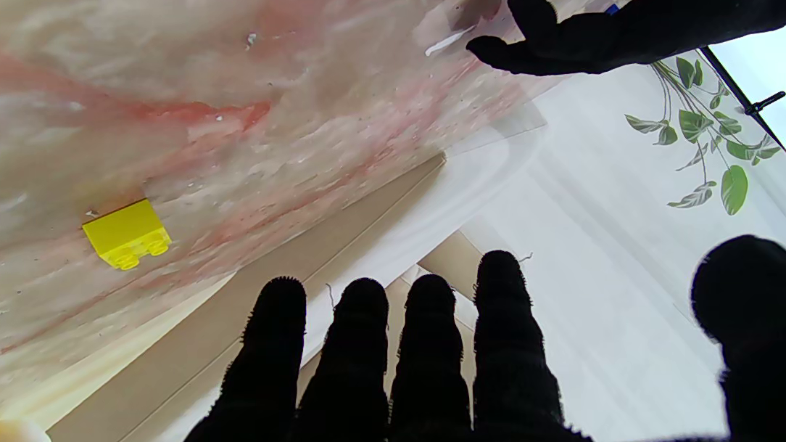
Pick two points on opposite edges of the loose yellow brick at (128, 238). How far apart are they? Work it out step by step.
True size: about 3.0 cm
Edge pixels: (115, 210), (139, 259)
Size in pixels = sqrt((139 - 115)^2 + (259 - 210)^2) = 55 px
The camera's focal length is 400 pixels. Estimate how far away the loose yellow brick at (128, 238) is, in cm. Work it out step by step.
Distance = focal length * true size / size in pixels = 400 * 3.0 / 55 = 21.8 cm
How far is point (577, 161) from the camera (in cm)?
75.2
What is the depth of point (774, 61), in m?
0.87
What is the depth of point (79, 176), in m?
0.17
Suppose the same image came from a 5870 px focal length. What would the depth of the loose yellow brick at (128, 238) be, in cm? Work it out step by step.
Distance = focal length * true size / size in pixels = 5870 * 3.0 / 55 = 320.2 cm
